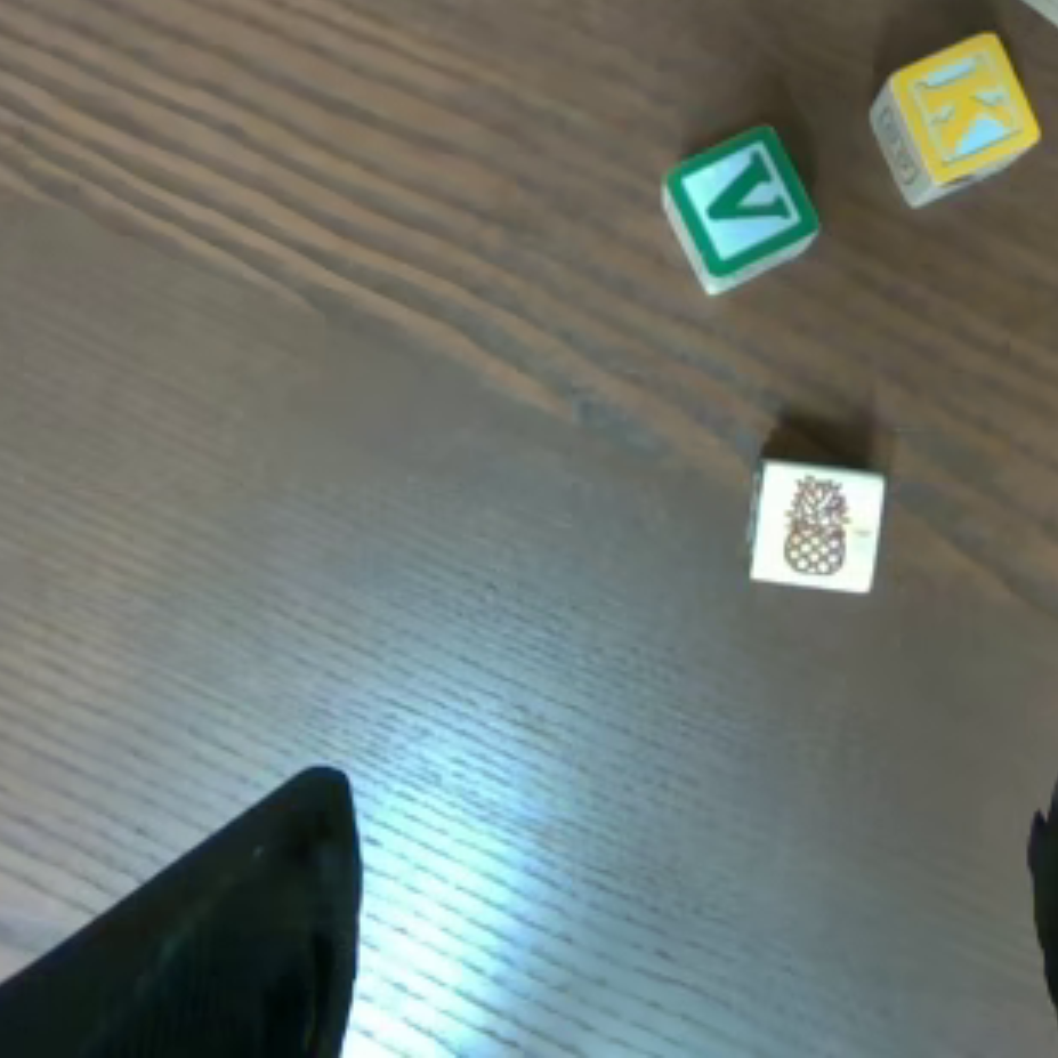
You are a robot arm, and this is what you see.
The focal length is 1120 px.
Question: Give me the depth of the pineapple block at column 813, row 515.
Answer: 27.5cm

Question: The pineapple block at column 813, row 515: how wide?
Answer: 3.1cm

